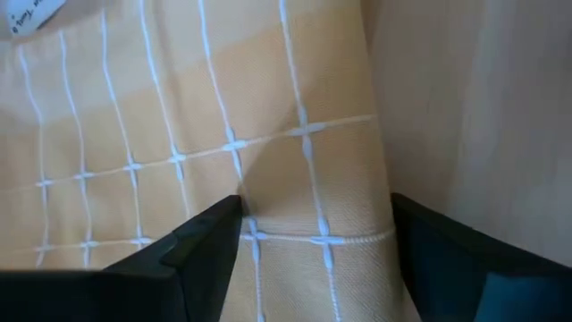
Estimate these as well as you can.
Prompt: left/right + up/down from the tool axis to the small white label
Response: 161 millimetres left, 78 millimetres up

Prompt: What's the depth to the small white label?
Response: 170 millimetres

